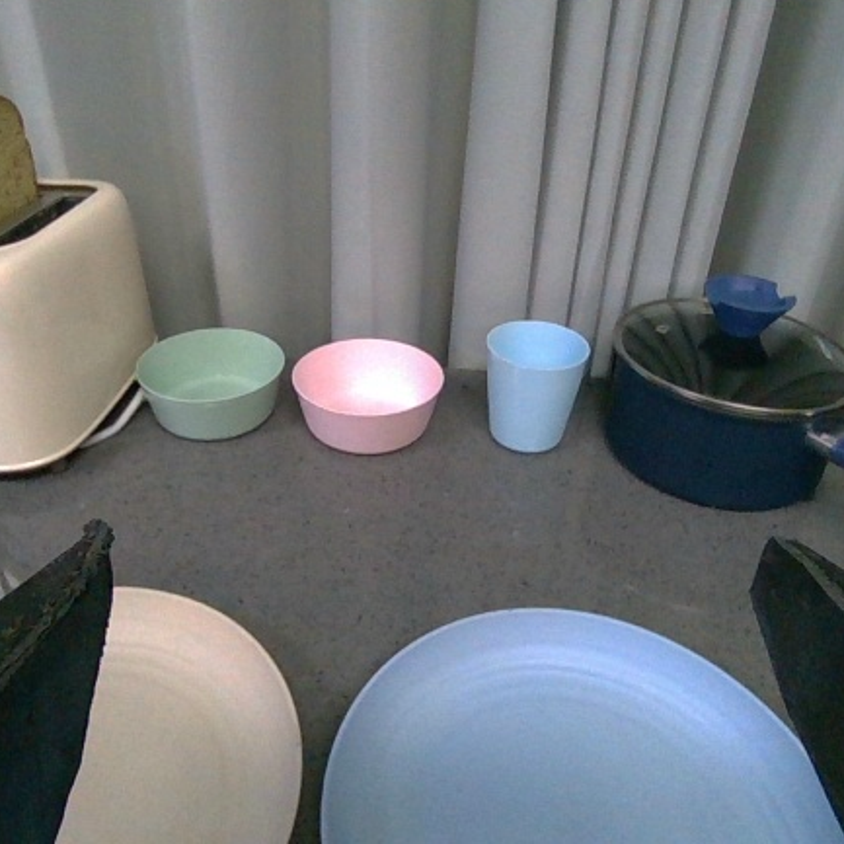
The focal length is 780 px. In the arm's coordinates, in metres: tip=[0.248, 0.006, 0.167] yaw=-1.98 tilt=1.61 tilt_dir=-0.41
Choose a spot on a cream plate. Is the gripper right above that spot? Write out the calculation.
Cream plate: at (197, 739)
Spot straight below the gripper: below the image
Error right in the image ≈ -0.094 m
Error up in the image ≈ 0.170 m
Image right, in the arm's axes = (cos(yaw), sin(yaw)) = (cos(-1.98), sin(-1.98)) = (-0.398, -0.917)
Image up, in the arm's axes = (-sin(yaw), cos(yaw)) = (0.917, -0.398)
Move = error right * image right + error up * image up = -0.094 * (-0.398, -0.917) + 0.170 * (0.917, -0.398) = (0.193, 0.019) m
Goal = tip + move = (0.248, 0.006) + (0.193, 0.019) = (0.441, 0.025) m
Distance to move = sqrt(0.193^2 + 0.019^2) = 0.194 m
Lined up (within 0.02 m)? 0.194 >= 0.02, so no
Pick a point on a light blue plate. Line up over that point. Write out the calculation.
Light blue plate: at (577, 739)
Spot straight below the gripper: below the image
Error right in the image ≈ 0.089 m
Error up in the image ≈ 0.176 m
Image right, in the arm's axes = (cos(yaw), sin(yaw)) = (cos(-1.98), sin(-1.98)) = (-0.398, -0.917)
Image up, in the arm's axes = (-sin(yaw), cos(yaw)) = (0.917, -0.398)
Move = error right * image right + error up * image up = 0.089 * (-0.398, -0.917) + 0.176 * (0.917, -0.398) = (0.126, -0.152) m
Goal = tip + move = (0.248, 0.006) + (0.126, -0.152) = (0.374, -0.146) m
Distance to move = sqrt(0.126^2 + (-0.152)^2) = 0.197 m
Already lined up (within 0.02 m)? 0.197 >= 0.02, so no
